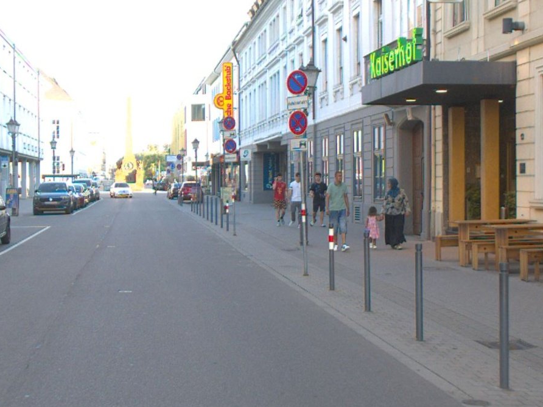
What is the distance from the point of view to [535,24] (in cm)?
1919

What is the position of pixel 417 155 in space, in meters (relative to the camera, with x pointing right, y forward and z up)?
(4.30, 29.46, 1.36)

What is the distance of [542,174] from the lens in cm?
1903

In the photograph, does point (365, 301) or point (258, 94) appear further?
point (258, 94)

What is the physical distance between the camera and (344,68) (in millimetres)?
37045

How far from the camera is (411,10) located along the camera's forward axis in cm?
2823

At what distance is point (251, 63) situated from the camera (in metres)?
68.0

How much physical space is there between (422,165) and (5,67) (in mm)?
48405

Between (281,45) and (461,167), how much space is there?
2895 centimetres

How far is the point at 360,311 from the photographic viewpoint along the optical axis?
12.3 metres

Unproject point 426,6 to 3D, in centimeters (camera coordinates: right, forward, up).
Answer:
(417, 2684, 509)

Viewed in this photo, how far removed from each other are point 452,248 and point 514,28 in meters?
4.83

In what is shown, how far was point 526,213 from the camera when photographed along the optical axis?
1970 centimetres

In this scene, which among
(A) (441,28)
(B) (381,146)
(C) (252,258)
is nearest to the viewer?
(C) (252,258)

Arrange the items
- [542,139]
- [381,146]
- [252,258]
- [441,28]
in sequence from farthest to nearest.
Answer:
[381,146]
[441,28]
[252,258]
[542,139]

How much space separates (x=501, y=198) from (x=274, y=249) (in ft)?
20.5

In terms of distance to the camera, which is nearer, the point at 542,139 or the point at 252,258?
the point at 542,139

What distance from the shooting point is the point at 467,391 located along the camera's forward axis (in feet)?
25.0

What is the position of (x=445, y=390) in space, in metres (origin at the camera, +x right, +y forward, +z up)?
(1.31, 7.57, -1.35)

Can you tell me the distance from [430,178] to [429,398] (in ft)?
63.3

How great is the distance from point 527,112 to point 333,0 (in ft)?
66.9

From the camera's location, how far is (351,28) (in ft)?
117

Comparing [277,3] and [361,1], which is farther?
[277,3]
